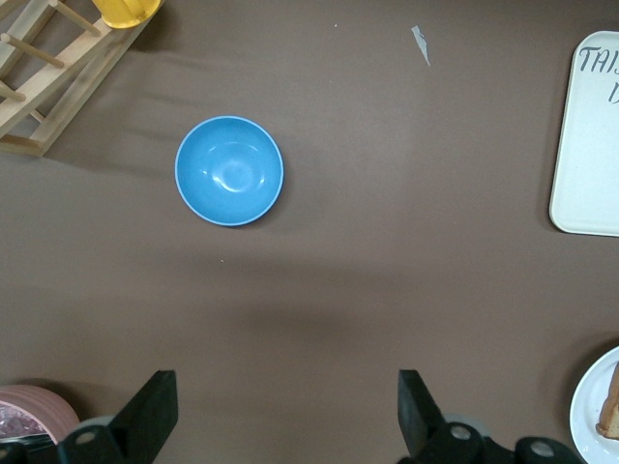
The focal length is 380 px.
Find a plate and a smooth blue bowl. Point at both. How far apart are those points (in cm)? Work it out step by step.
Plate: pixel (587, 445), depth ≈ 54.5 cm
Smooth blue bowl: pixel (228, 159), depth ≈ 49.5 cm
Gap in the image plane ≈ 65.5 cm
Depth gap = 54.5 − 49.5 = 5.0 cm
Distance = √(gap in the image plane² + depth gap²) = √(65.5² + 5.0²) = 65.7 cm
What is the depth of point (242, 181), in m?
0.502
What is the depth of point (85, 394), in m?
0.553
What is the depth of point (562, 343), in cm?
54.2
